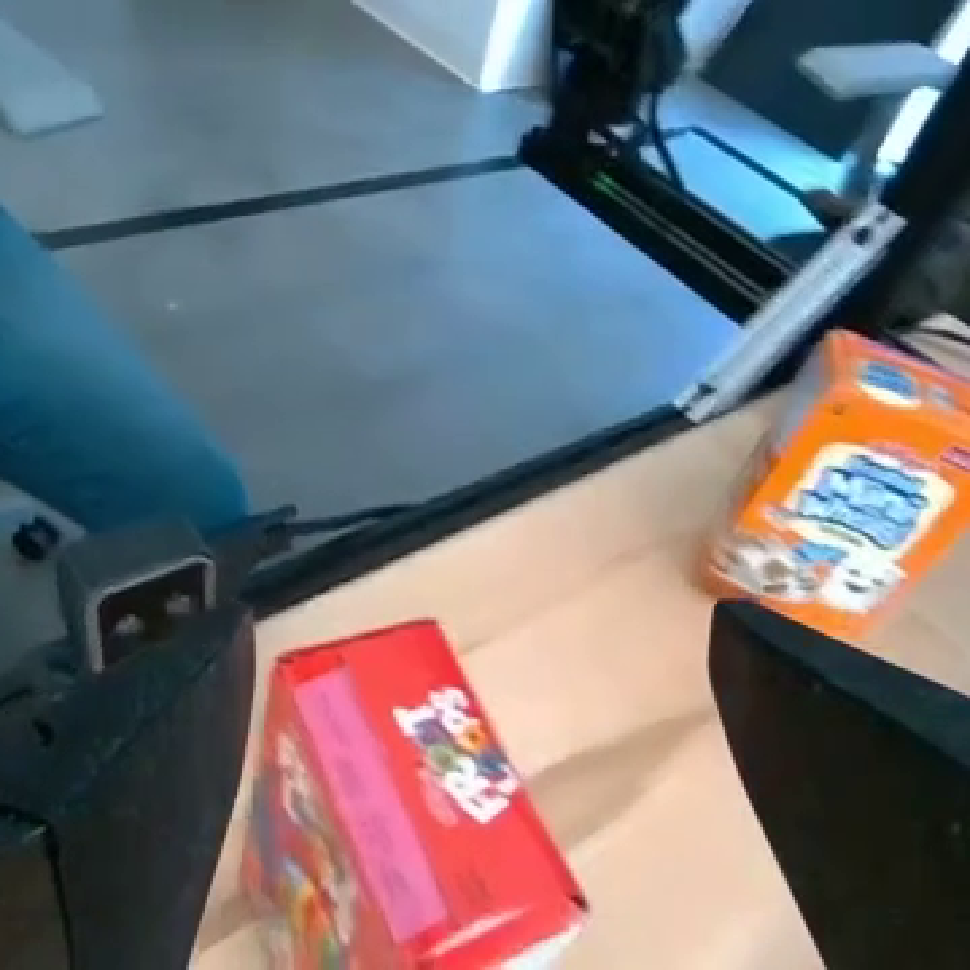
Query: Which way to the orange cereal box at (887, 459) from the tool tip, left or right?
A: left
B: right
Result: B
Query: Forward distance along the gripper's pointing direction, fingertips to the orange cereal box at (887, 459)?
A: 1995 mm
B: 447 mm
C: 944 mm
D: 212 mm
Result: D
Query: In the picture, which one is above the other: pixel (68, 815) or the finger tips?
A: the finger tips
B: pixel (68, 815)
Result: A
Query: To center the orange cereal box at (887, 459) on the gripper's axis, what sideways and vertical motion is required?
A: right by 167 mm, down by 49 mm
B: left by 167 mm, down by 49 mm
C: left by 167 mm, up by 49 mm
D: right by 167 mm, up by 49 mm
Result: A
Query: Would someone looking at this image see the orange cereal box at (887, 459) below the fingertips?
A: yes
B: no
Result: B
